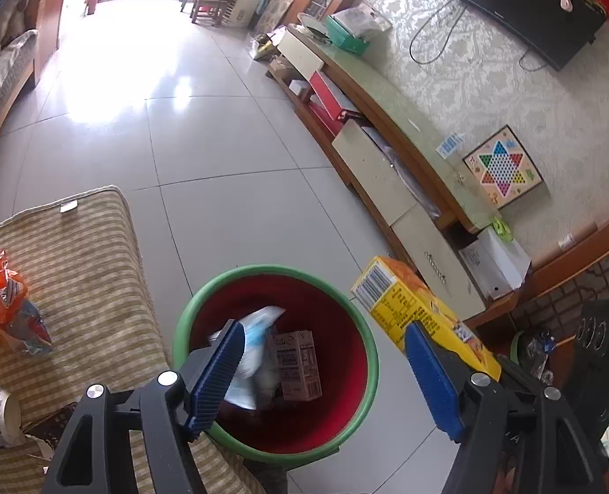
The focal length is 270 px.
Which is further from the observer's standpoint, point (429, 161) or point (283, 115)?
point (283, 115)

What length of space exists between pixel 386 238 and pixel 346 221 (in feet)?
0.658

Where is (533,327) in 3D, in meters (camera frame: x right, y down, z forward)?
(1.032, 0.360, 0.872)

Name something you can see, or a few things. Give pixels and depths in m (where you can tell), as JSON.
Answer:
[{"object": "green-rimmed red bin", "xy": [371, 348], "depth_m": 0.328}, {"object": "small brown carton", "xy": [300, 367], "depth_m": 0.377}, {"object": "striped cushion", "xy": [80, 277]}, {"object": "blurred blue-and-white snack bag", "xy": [253, 356]}, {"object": "orange wrapper", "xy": [1, 307]}]

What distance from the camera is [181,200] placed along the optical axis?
2.707 ft

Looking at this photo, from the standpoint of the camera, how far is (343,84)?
1.079 metres

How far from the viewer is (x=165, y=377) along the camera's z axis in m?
0.072

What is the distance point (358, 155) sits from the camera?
3.577 ft

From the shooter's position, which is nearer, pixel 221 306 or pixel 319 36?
pixel 221 306

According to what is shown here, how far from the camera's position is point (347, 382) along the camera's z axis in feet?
1.130

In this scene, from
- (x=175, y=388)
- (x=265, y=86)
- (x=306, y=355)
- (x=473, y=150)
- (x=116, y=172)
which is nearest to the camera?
(x=175, y=388)

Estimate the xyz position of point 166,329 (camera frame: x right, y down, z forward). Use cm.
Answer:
(-35.5, 20.6, 61.1)

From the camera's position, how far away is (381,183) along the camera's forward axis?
1.040m

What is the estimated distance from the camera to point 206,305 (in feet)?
0.941

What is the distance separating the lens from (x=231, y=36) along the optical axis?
1808 mm

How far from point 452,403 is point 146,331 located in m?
0.251

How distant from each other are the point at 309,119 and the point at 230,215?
74.2 centimetres

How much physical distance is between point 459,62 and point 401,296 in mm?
1377
